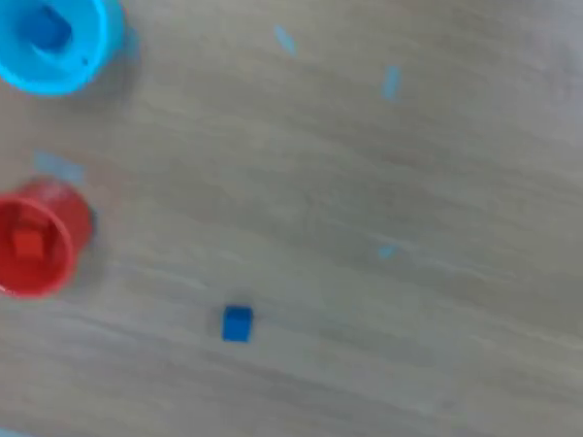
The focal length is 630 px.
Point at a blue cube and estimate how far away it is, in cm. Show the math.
Position in the image: (237, 316)
Edges: (235, 342), (238, 306)
Size in the image = √((238 − 235)² + (342 − 306)²) = 36 px
Physical size ≈ 3.4 cm
Distance from the camera = focal length × physical size ÷ size in the image = 630 × 3.4 ÷ 36 = 59.5 cm
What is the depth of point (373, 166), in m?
0.544
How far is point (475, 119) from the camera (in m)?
0.523
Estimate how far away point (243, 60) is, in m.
0.518
